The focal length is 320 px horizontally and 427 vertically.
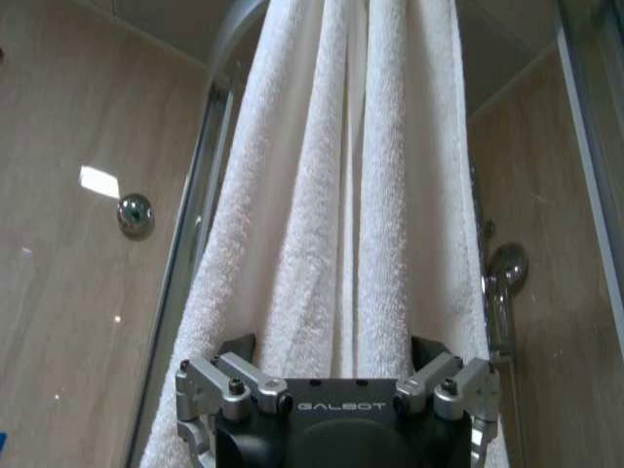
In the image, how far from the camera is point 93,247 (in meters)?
0.83

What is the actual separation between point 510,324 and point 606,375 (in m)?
0.21

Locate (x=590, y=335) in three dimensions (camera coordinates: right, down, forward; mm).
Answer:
(601, 161, 693)

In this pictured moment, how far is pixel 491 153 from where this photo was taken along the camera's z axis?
997 millimetres

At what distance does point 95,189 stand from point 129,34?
1.360 ft

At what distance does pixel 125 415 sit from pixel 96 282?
26.3 centimetres

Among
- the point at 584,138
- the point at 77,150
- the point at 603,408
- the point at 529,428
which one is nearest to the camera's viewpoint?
the point at 584,138

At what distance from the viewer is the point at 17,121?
0.84m

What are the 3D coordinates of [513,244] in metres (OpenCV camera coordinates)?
(0.555, 0.013, 0.888)

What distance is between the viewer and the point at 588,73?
0.39m

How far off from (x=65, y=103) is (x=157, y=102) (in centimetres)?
23.3

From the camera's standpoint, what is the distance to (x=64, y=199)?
832mm

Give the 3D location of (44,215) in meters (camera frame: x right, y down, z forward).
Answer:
(-0.684, -0.041, 0.806)

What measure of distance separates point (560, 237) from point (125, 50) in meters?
1.29

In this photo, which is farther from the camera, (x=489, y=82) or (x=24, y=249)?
(x=489, y=82)

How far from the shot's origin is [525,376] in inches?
30.66

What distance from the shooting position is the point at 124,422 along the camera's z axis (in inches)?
29.56

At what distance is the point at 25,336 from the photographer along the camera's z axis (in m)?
0.73

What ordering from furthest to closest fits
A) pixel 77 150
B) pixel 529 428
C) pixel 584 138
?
pixel 77 150 → pixel 529 428 → pixel 584 138

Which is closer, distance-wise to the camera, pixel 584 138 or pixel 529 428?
pixel 584 138

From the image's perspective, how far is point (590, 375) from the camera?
677mm

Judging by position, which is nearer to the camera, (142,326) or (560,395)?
(560,395)

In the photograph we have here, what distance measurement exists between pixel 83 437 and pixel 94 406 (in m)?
0.05
